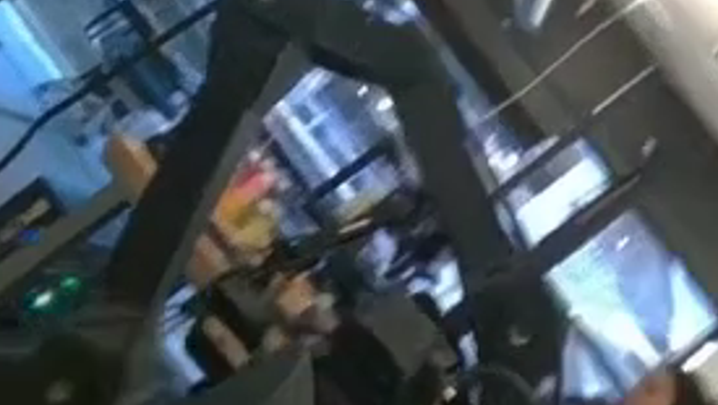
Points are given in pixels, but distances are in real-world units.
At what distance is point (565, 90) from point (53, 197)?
2.89 meters

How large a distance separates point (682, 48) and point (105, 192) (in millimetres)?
3456

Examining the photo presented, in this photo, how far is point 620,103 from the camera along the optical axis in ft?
14.75

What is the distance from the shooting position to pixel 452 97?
0.53m

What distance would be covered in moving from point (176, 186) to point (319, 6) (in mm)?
141

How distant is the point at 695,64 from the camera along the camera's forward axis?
4.38 m

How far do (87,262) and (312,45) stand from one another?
1880mm

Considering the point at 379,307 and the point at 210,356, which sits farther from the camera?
the point at 210,356

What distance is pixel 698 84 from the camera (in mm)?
4418

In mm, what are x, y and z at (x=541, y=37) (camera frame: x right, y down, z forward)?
(1002, -894, 4541)

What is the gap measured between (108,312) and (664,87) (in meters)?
4.41

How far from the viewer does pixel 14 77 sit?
4596 mm

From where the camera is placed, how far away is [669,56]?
14.727 ft

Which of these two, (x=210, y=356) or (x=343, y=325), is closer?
(x=343, y=325)

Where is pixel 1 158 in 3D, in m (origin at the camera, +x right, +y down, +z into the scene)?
(-1.456, -0.180, 3.688)

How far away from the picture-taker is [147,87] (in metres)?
4.43

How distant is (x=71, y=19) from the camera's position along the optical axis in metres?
4.52

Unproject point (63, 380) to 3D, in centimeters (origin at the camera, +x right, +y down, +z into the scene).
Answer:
(-17.0, 10.4, 51.5)

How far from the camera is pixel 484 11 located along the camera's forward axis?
14.980 ft

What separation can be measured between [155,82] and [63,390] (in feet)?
13.33
